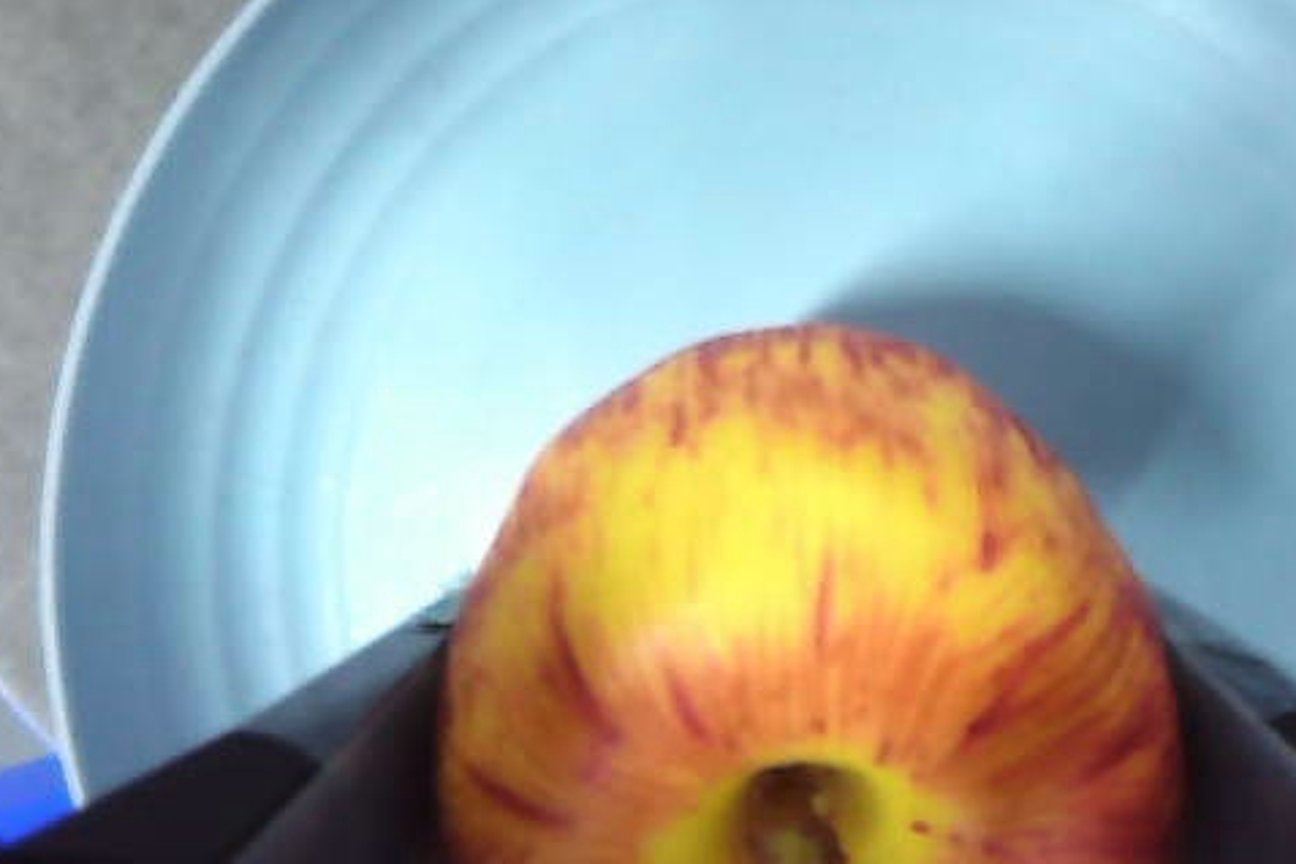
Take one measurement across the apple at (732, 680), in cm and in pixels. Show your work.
Real size: about 5.9 cm
Endpoints: (446, 680), (1169, 680)
Size in pixels = 1169 - 446 = 723 px
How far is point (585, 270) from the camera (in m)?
0.163
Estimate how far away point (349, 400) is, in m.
0.167
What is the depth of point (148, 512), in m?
0.161
